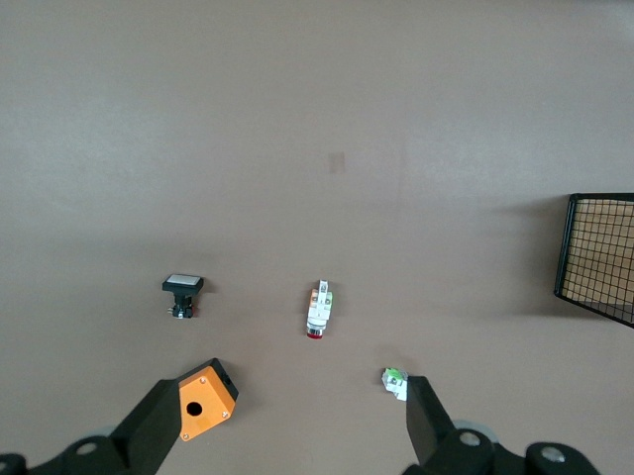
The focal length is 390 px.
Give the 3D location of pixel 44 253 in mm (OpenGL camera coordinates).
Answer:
(-406, -18, -559)

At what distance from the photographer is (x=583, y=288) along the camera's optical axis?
0.548 meters

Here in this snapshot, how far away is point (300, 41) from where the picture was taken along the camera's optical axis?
0.530 m

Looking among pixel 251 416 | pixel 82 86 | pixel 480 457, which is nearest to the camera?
pixel 480 457

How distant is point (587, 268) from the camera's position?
54.4 cm

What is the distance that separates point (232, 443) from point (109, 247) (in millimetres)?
358

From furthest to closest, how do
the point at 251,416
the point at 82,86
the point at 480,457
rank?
the point at 251,416 → the point at 82,86 → the point at 480,457

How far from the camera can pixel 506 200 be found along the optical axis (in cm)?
56.4

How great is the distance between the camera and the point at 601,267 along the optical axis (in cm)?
53.3

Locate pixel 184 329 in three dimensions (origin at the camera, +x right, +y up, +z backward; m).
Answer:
(-0.205, -0.132, -0.579)

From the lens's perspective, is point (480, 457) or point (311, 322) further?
point (311, 322)

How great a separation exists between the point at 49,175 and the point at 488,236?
64.6 centimetres

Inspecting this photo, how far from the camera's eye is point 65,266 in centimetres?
56.2

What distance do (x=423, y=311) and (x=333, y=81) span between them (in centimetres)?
36.1

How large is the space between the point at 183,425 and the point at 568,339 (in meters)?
0.588

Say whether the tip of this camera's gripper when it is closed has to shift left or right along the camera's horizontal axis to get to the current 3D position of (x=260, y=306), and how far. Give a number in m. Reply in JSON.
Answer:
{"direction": "left", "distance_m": 0.080}

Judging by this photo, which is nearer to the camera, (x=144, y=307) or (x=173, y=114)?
(x=173, y=114)

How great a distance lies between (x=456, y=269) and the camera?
22.66 inches

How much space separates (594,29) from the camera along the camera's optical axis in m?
0.536

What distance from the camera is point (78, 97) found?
53.3cm

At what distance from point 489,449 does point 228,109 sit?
0.531m

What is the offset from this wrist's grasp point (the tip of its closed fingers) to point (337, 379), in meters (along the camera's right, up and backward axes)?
(0.037, -0.151, -0.430)

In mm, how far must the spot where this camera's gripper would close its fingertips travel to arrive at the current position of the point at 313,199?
413

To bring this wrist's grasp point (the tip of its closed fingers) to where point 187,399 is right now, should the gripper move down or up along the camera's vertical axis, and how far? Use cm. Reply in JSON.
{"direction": "down", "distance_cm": 15.4}

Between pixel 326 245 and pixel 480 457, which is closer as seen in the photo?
pixel 480 457

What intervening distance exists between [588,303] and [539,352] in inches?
4.22

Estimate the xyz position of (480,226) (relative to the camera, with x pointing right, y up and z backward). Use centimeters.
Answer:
(23.9, 2.3, -56.8)
